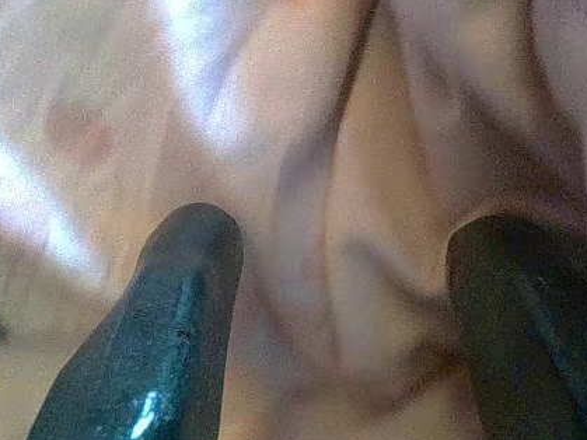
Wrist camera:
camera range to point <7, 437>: 141 mm
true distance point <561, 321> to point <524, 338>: 5 mm
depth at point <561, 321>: 65 mm
